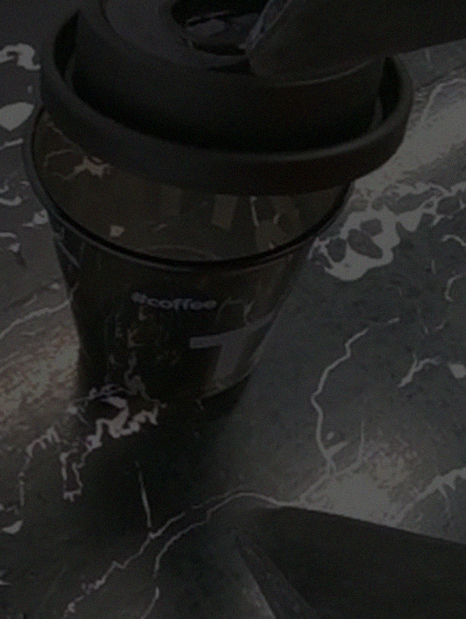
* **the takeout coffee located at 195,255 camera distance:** 19.7cm
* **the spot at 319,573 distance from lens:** 11.8cm
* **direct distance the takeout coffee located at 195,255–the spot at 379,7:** 9.1cm
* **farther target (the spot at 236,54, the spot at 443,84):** The spot at 443,84
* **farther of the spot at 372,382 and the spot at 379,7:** The spot at 372,382
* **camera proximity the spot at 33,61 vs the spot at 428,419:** The spot at 428,419
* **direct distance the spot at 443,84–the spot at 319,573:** 32.8cm
